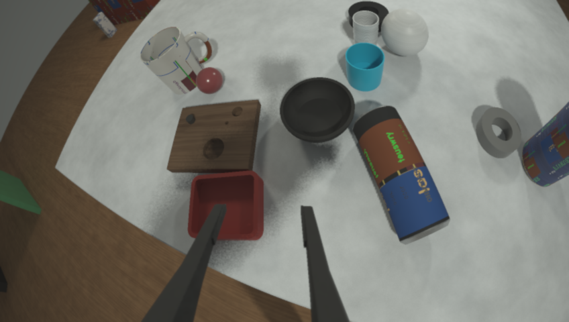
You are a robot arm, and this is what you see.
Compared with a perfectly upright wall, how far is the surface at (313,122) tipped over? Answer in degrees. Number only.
90

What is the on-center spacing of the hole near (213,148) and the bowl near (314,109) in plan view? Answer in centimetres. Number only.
13.5

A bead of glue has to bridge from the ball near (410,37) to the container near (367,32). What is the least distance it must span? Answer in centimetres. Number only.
0.4

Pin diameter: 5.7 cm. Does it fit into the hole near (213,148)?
Nope.

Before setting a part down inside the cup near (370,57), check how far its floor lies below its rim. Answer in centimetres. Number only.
3.5

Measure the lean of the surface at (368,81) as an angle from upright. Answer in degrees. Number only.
1

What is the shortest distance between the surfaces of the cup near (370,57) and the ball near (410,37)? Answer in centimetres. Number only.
2.6

